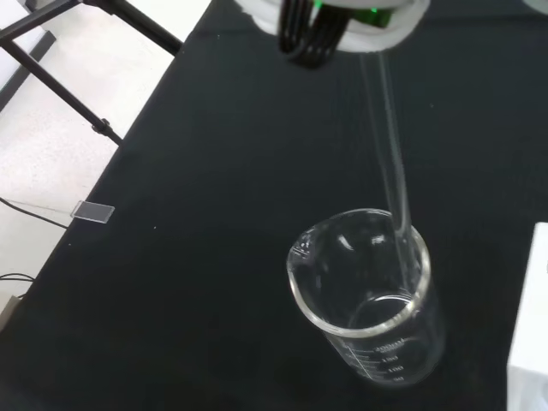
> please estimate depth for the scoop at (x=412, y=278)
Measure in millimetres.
Not in the image
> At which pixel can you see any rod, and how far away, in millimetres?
(x=392, y=163), 399mm
